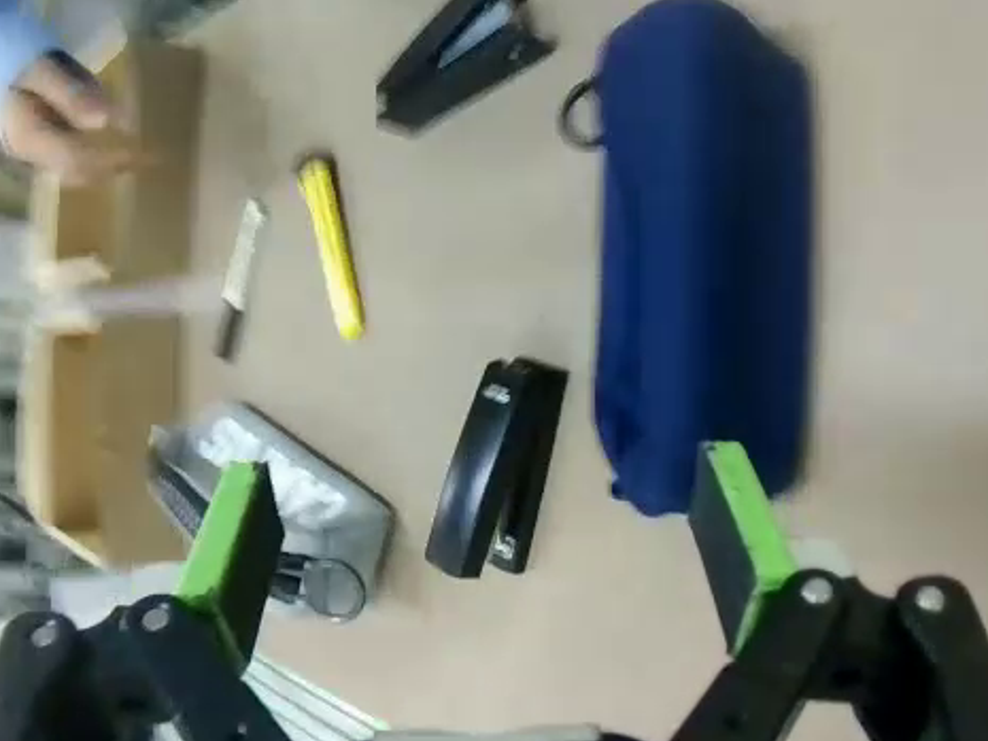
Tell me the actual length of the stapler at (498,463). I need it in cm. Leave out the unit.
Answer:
11.8
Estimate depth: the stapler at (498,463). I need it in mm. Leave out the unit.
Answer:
373
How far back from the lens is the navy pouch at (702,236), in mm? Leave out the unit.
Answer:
265
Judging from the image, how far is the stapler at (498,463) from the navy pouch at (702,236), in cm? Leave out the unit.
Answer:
16.7
